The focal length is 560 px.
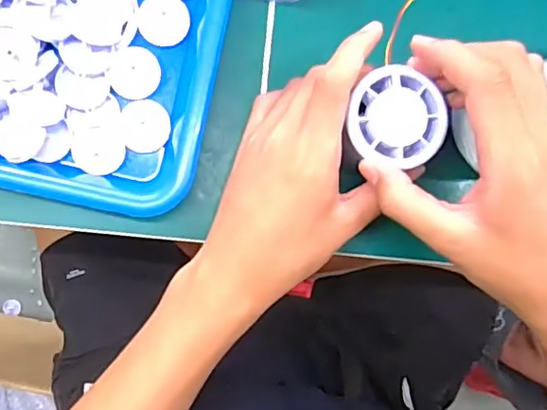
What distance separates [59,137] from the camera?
33.1cm

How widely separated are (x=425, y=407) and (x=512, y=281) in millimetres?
301

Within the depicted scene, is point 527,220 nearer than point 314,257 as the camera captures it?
Yes

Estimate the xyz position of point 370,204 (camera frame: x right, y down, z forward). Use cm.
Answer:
(5.4, 0.0, 31.9)

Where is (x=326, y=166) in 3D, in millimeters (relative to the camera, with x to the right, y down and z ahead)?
(27, -20, 299)

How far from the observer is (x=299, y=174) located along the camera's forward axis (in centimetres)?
29.6

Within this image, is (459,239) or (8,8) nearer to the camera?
(459,239)

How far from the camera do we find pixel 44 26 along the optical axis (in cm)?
31.8

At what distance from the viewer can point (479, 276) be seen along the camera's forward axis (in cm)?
29.2

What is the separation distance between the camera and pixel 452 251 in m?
0.292

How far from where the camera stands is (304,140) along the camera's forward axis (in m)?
0.298

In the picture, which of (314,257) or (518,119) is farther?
(314,257)

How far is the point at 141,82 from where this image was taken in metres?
0.340

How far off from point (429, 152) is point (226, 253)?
0.411 ft

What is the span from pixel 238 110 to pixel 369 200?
0.341 ft

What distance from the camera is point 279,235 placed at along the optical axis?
30.1cm

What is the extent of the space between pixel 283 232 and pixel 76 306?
1.110 feet

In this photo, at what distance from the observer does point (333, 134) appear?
29.7cm

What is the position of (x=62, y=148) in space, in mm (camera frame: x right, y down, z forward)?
(-128, -34, 332)

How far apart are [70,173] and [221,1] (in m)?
0.138
